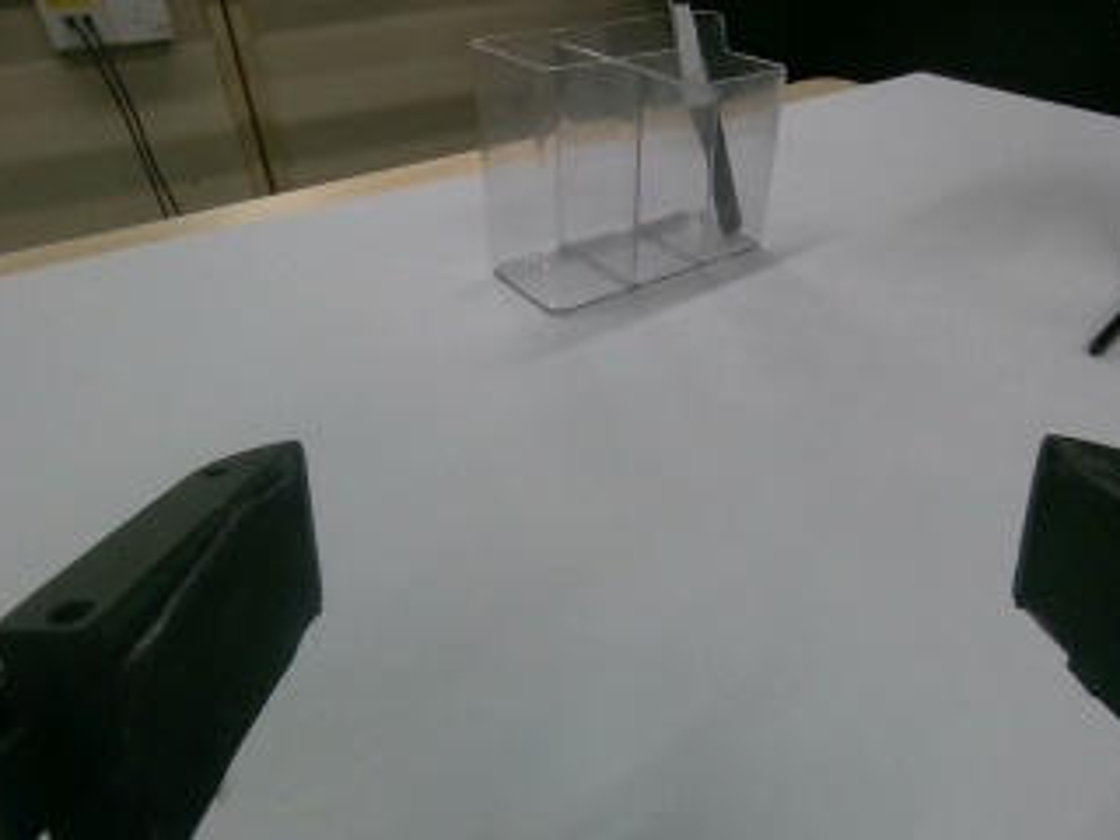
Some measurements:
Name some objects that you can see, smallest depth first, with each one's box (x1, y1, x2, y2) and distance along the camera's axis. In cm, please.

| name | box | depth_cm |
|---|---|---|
| clear plastic organizer | [472, 14, 784, 312] | 30.1 |
| gray pen | [668, 0, 742, 234] | 31.3 |

